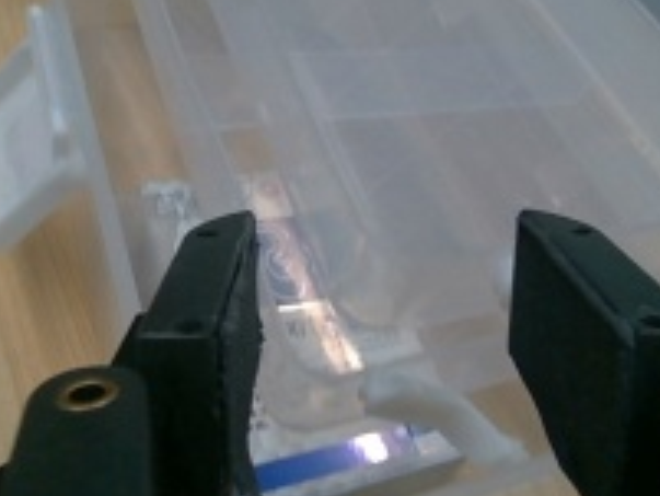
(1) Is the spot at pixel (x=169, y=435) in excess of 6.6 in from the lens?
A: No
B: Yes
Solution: A
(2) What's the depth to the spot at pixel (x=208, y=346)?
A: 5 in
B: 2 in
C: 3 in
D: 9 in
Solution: C
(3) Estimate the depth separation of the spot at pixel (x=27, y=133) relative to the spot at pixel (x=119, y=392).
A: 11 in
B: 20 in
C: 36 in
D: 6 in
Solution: D
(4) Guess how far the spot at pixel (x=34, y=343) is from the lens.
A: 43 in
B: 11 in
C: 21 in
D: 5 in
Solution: B
